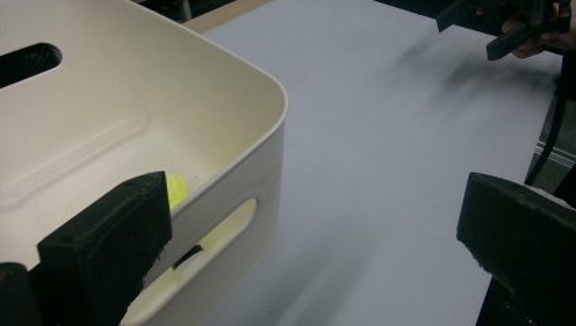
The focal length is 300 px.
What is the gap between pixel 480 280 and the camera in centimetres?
24.9

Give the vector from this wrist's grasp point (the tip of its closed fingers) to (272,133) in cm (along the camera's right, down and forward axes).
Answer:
(-1.7, -2.1, 2.7)

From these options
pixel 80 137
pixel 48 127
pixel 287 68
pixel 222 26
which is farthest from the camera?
pixel 222 26

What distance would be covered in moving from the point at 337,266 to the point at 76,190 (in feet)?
0.850

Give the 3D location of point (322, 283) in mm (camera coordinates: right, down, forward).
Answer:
(29, 100, 245)

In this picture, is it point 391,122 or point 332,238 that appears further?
point 391,122

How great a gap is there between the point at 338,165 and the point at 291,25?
1.104 feet

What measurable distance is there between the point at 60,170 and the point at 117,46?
13.9cm

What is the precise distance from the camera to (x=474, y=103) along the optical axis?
398mm

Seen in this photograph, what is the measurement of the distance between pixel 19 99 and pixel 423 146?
0.411 m

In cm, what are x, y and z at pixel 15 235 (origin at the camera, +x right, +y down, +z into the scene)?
(-23.6, 6.3, 25.4)

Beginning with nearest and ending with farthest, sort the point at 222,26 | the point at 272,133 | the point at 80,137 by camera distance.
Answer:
the point at 272,133
the point at 80,137
the point at 222,26

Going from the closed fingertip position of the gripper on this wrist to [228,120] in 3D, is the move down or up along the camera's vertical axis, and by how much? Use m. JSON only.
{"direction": "up", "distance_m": 0.041}

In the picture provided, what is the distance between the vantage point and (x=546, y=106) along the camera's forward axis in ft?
1.287

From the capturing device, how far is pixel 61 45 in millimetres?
268

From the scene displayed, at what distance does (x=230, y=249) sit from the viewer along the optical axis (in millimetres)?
177

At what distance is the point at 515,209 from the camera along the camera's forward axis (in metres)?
0.069

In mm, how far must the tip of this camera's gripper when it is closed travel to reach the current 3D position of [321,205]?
184

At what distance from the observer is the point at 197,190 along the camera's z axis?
11.9 cm

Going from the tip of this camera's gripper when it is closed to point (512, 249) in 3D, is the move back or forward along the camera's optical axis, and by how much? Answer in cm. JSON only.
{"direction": "back", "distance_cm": 4.3}

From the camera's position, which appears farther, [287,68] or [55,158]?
[287,68]

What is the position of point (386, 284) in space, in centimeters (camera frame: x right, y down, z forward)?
(8.2, 10.2, 24.6)

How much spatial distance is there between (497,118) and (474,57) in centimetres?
15.0

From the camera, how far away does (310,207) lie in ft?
0.957

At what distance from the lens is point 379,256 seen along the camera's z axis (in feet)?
0.855

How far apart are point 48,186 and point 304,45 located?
40.1cm

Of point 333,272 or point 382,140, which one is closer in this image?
point 333,272
